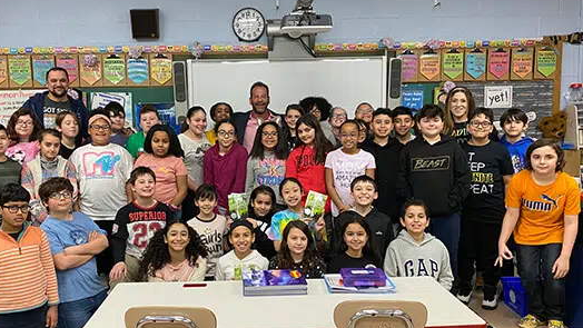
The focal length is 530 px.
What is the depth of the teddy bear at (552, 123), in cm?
524.6
